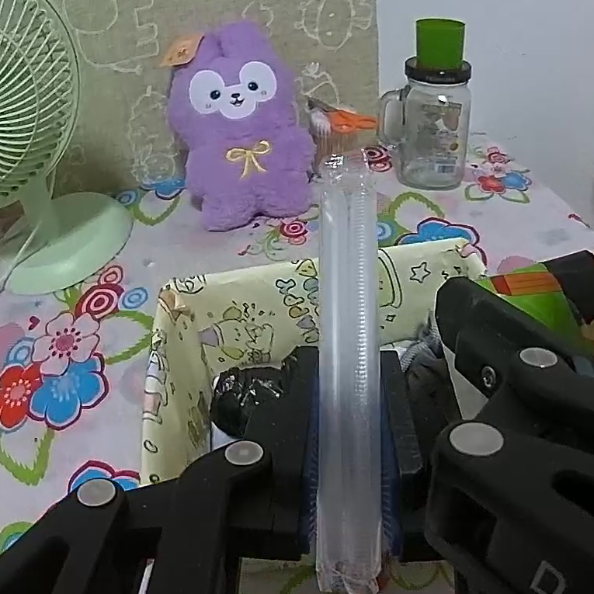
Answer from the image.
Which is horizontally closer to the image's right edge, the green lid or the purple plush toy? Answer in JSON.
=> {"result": "the green lid"}
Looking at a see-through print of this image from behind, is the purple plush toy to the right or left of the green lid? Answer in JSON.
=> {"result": "right"}
